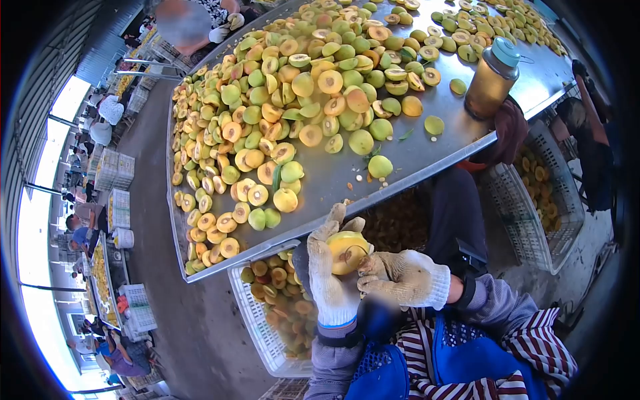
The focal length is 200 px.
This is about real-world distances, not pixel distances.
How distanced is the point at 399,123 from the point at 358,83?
0.492 ft

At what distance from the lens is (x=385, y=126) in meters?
0.465

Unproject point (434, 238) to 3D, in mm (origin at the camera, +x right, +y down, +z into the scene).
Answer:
(270, 90, 399)

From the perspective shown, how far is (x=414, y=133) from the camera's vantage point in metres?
0.458

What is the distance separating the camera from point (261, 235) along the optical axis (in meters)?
0.562

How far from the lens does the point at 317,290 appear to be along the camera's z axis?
23.1cm

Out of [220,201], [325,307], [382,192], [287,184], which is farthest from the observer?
[220,201]

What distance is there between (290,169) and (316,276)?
0.323 m

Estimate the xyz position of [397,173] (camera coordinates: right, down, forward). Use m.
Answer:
(0.196, -0.060, 0.459)

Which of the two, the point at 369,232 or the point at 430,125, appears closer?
the point at 430,125

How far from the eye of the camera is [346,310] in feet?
0.806

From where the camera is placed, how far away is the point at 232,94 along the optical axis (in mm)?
525

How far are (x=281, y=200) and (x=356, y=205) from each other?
0.607 feet

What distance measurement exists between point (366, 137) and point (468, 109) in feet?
1.034

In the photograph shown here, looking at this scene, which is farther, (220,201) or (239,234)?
(220,201)

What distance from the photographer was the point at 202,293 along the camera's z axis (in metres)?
1.122

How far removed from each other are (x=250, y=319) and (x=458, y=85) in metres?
1.090

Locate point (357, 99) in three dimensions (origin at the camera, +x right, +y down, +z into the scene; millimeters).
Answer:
(99, -231, 432)

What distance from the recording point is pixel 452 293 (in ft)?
0.644

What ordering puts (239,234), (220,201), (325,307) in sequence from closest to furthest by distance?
(325,307), (239,234), (220,201)

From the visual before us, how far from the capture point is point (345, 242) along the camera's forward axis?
0.240 metres

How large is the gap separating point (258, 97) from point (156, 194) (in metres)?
1.674

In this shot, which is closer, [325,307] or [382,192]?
[325,307]
